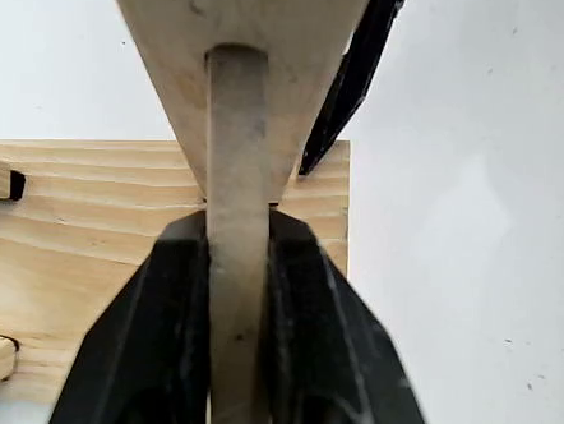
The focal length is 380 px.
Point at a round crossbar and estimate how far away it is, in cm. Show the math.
Pixel: (239, 358)
Edge pixels: (210, 253), (267, 252)
Size in the image = sqrt((267 - 210)^2 + (253 - 252)^2) = 57 px
Real size: about 1.1 cm
Distance from the camera = focal length * real size / size in the image = 380 * 1.1 / 57 = 7.3 cm
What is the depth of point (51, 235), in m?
0.17
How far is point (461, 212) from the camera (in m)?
0.23
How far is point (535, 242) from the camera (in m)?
0.22
